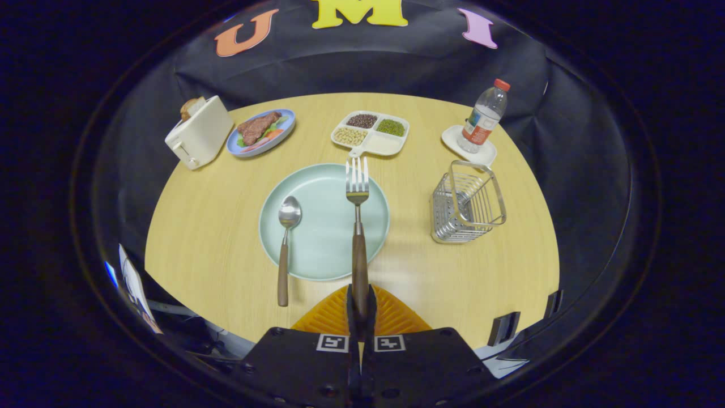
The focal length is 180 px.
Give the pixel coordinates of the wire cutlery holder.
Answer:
(468,205)

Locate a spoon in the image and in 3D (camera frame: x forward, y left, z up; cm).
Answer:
(286, 237), at (24.6, 11.9, -4.9)

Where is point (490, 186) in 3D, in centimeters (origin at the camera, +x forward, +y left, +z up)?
(31.9, -25.9, 5.4)

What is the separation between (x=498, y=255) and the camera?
24.5cm

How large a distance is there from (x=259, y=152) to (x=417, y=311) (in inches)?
18.49

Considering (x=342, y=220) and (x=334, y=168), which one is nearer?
(x=342, y=220)

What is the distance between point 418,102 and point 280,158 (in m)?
0.492

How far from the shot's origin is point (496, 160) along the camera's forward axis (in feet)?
1.190

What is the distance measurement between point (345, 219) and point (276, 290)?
6.74 inches

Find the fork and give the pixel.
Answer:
[358, 192]

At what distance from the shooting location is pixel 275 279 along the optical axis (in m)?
0.233

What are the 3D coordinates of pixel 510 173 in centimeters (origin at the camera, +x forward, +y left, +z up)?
(33.8, -35.0, 9.8)

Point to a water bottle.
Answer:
(483, 117)

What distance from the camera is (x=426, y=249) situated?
0.263 meters

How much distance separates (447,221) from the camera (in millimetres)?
220

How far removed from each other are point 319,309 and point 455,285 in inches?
8.58

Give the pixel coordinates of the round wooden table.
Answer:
[210,227]

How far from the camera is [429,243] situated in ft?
0.877

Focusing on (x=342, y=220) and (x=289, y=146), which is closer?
(x=342, y=220)

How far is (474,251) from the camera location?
25.4 cm

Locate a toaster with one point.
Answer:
[199, 139]

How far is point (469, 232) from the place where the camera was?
21.2cm

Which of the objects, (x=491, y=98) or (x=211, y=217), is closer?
(x=491, y=98)
